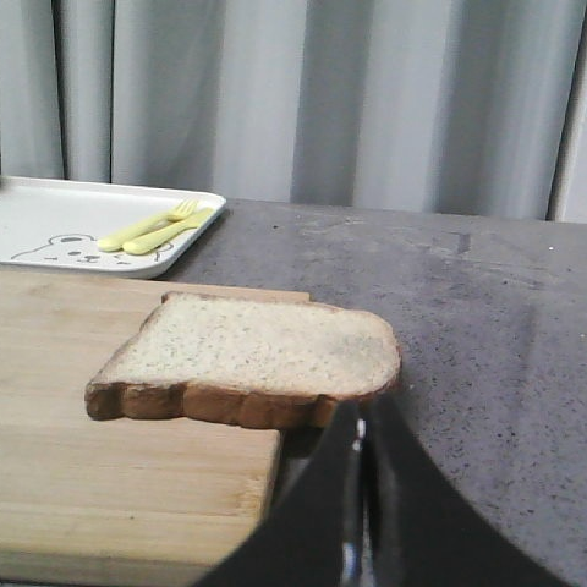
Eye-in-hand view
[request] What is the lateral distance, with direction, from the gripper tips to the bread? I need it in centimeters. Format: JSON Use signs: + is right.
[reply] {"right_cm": -5.8}
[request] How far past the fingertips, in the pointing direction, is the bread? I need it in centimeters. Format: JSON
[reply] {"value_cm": 15.9}
